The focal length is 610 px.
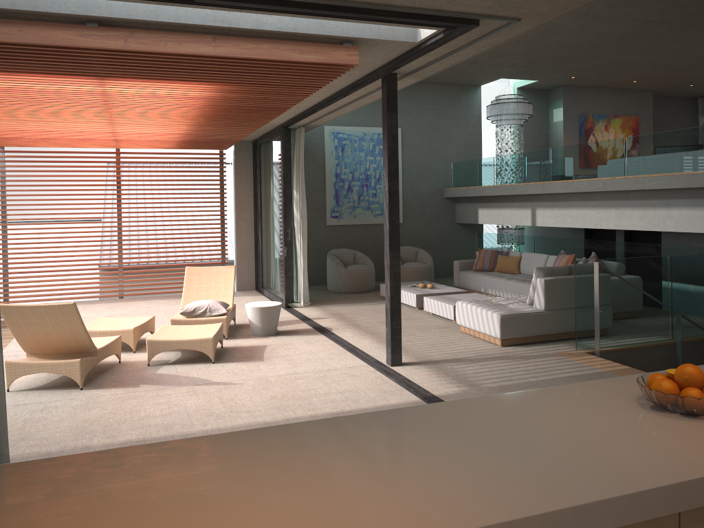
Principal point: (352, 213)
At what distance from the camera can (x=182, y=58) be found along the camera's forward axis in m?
4.64

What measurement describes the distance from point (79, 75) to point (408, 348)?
4.34m

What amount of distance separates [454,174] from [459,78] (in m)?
2.08

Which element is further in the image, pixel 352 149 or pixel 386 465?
pixel 352 149

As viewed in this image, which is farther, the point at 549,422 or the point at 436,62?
the point at 436,62

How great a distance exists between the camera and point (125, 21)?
4.28 m

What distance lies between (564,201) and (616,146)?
149cm

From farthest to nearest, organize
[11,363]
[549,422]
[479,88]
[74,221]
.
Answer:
[74,221] > [479,88] > [11,363] > [549,422]

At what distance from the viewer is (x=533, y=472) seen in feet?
5.34

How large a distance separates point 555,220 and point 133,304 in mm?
7420

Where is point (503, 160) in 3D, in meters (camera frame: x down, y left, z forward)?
(-1.01, -2.90, 11.64)

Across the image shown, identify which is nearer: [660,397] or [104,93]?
[660,397]

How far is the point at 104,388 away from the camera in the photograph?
5.62 metres

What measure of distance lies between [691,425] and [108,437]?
152 inches

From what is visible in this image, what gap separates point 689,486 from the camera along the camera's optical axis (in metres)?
1.57

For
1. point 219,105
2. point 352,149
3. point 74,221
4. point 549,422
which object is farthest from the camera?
point 74,221

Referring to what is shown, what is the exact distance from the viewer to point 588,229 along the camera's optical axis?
12.1 m

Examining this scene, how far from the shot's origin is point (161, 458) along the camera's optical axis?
1.76m

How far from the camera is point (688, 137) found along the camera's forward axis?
7.77 m

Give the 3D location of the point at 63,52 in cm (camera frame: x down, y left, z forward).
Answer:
(-115, 207, 436)

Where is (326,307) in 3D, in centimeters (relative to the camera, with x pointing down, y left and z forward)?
(152, 41, 974)

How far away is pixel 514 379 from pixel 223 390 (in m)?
2.66

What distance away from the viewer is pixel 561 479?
159 centimetres
